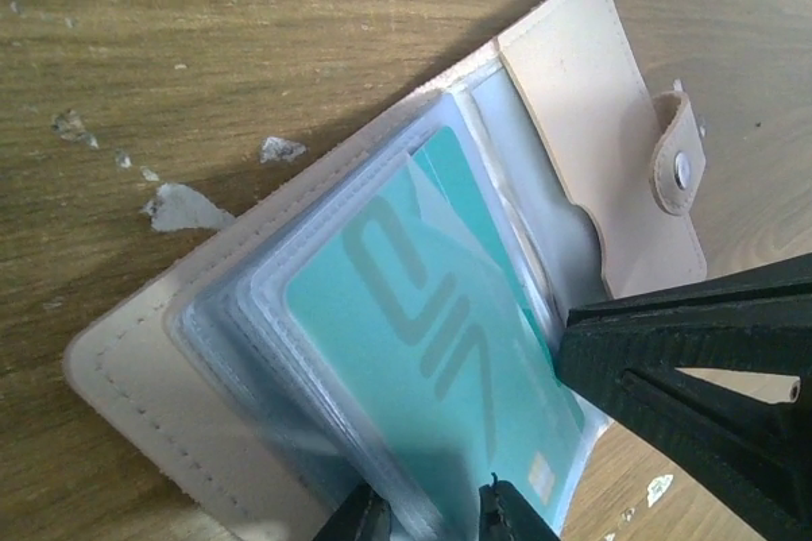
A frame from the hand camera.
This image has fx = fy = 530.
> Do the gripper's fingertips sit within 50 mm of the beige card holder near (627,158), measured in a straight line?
no
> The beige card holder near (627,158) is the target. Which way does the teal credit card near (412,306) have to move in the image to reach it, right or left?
right
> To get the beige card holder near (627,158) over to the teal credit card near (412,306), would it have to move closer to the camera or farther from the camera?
closer
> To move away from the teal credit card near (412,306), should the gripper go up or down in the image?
down
